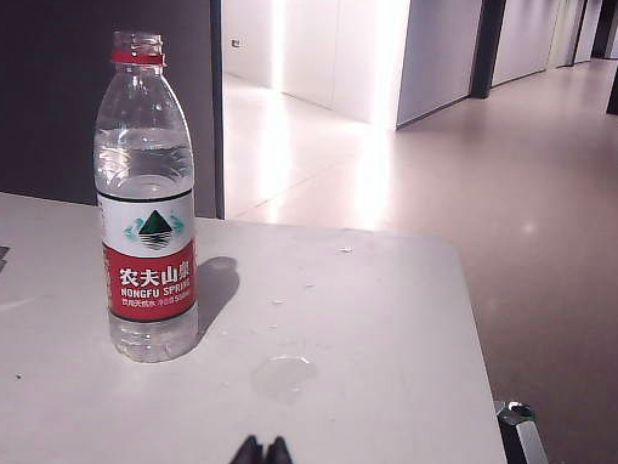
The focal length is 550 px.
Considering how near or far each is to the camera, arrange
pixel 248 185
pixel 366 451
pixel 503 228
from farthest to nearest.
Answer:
pixel 248 185 > pixel 503 228 > pixel 366 451

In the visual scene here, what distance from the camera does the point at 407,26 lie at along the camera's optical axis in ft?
17.26

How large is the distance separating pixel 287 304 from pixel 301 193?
3090 mm

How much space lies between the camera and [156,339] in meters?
0.40

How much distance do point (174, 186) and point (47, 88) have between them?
5.094ft

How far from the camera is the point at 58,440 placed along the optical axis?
13.15 inches

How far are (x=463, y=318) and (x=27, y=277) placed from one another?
408 mm

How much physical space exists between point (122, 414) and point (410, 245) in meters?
0.39

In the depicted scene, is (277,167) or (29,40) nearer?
(29,40)

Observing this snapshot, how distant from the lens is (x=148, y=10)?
204.5cm

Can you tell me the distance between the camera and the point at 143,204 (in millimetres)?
363

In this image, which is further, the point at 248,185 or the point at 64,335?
the point at 248,185

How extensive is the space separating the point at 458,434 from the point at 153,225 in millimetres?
242

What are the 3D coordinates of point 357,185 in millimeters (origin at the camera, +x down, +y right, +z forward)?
(-323, 336, 3807)

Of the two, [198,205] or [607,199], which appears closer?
[198,205]

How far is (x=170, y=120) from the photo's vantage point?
1.191ft

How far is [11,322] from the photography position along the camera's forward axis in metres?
0.46

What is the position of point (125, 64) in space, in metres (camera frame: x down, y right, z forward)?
(-0.104, -0.114, 0.351)

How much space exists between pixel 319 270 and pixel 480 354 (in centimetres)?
19.3

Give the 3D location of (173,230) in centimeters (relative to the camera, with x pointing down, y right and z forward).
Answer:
(-0.1, -9.2, 37.8)

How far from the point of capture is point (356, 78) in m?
5.75

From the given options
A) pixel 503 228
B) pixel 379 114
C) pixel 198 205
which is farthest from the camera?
pixel 379 114

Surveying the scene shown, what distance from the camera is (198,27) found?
2.34m
